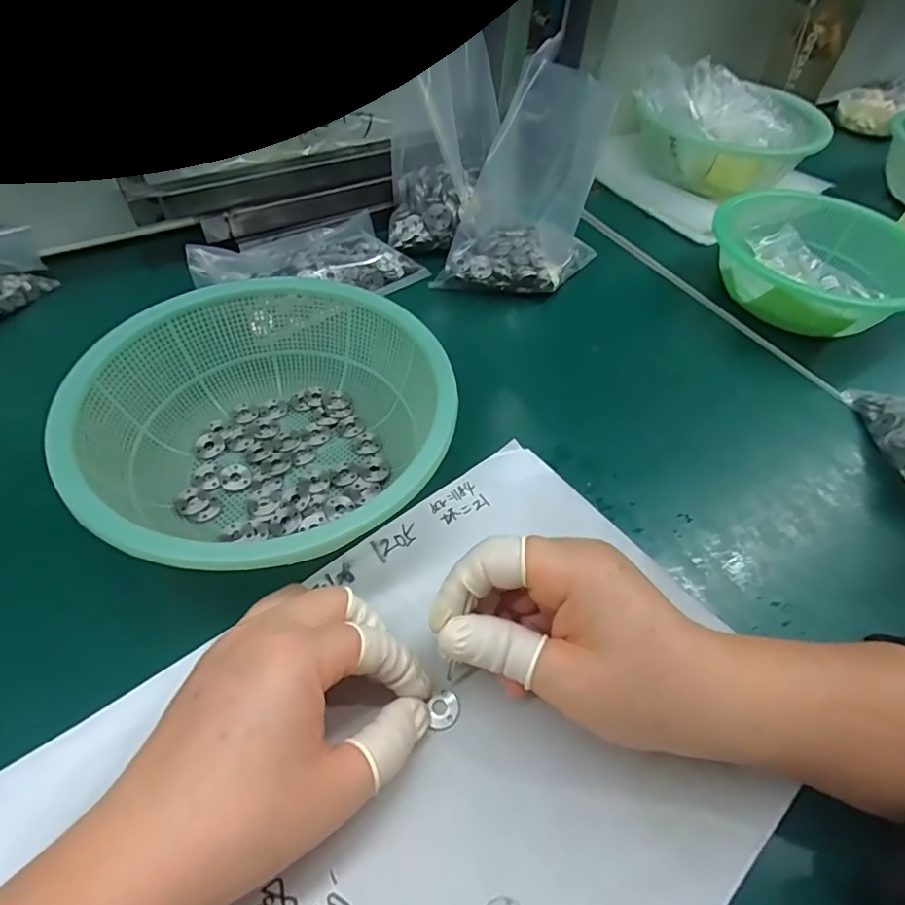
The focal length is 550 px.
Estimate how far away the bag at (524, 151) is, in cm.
46.2
